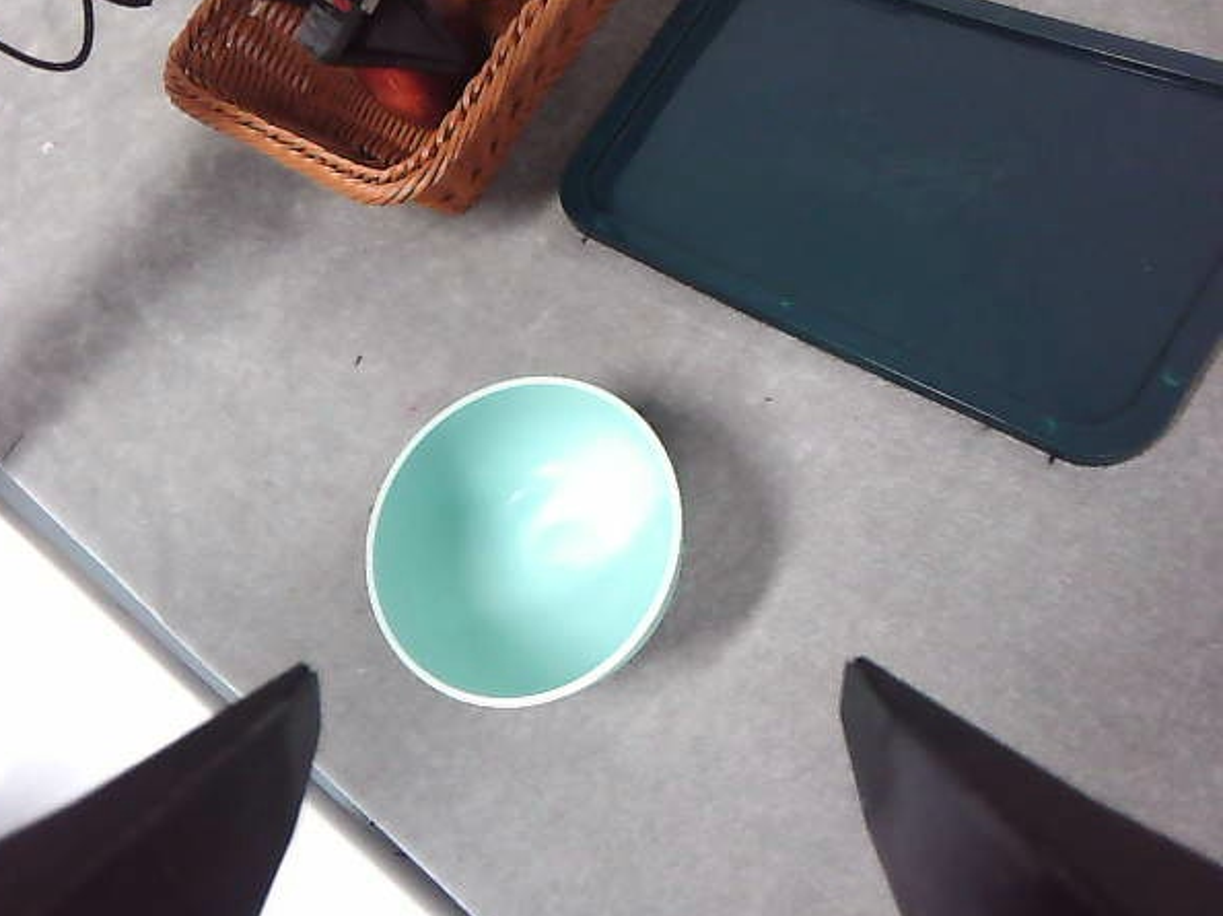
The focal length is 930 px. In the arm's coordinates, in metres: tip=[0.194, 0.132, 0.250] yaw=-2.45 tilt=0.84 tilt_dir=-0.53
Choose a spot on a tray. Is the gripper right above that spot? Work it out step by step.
Tray: pixel (964, 192)
Where the gripper would land: (816, 802)
Error right in the image ≈ 0.080 m
Error up in the image ≈ 0.225 m
Image right, in the arm's axes = (cos(yaw), sin(yaw)) = (cos(-2.45), sin(-2.45)) = (-0.770, -0.638)
Image up, in the arm's axes = (-sin(yaw), cos(yaw)) = (0.638, -0.770)
Move = error right · image right + error up · image up = 0.080 · (-0.770, -0.638) + 0.225 · (0.638, -0.770) = (0.082, -0.224) m
New position = tip + move = (0.194, 0.132) + (0.082, -0.224) = (0.276, -0.092) m
Length of the move = √(0.082² + (-0.224)²) = 0.239 m
Lined up (within 0.02 m)? 0.239 ≥ 0.02, so no
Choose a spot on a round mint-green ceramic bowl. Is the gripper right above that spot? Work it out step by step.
Round mint-green ceramic bowl: pixel (526, 532)
Where the gripper would land: (816, 802)
Error right in the image ≈ -0.107 m
Error up in the image ≈ 0.106 m
Image right, in the arm's axes = (cos(yaw), sin(yaw)) = (cos(-2.45), sin(-2.45)) = (-0.770, -0.638)
Image up, in the arm's axes = (-sin(yaw), cos(yaw)) = (0.638, -0.770)
Move = error right · image right + error up · image up = -0.107 · (-0.770, -0.638) + 0.106 · (0.638, -0.770) = (0.150, -0.013) m
New position = tip + move = (0.194, 0.132) + (0.150, -0.013) = (0.344, 0.119) m
Length of the move = √(0.150² + (-0.013)²) = 0.151 m
Lined up (within 0.02 m)? 0.151 ≥ 0.02, so no
